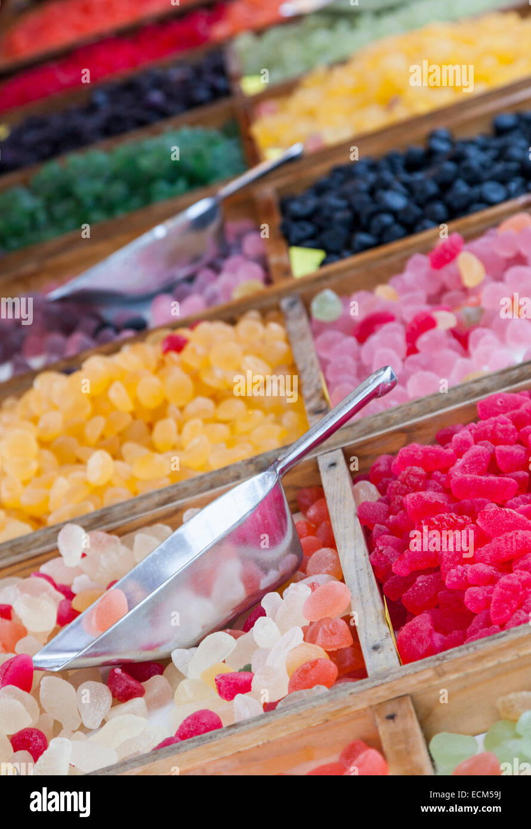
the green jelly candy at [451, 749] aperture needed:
1.6 centimeters
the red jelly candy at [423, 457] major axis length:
3.2 centimeters
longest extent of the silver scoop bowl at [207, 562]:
23.7 centimeters
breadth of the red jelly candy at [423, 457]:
1.5 centimeters
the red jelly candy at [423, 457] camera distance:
64.2 centimeters
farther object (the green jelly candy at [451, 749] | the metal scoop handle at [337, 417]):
the metal scoop handle
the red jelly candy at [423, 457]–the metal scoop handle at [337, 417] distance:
5.0 centimeters
